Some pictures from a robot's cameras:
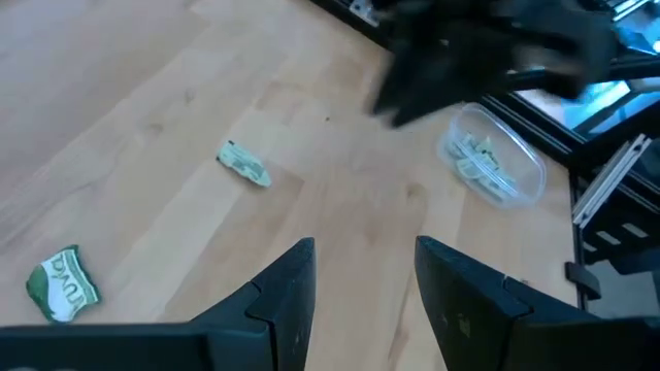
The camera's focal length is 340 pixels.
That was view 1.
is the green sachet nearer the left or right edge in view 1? left
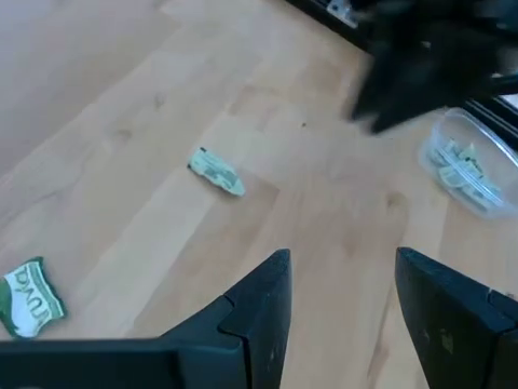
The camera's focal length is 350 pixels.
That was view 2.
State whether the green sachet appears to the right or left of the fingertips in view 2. left
